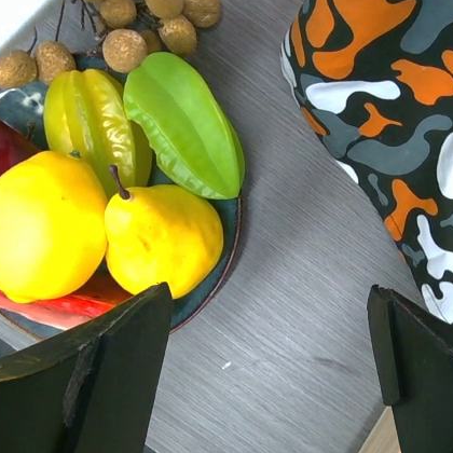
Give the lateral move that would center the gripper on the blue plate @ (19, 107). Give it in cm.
From here, 18.3 cm left.

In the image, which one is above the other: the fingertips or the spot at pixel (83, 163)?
In the image, the spot at pixel (83, 163) is above the fingertips.

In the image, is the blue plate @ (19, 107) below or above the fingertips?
In the image, the blue plate @ (19, 107) is above the fingertips.

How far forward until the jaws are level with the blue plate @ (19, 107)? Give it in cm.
Around 18.5 cm forward.

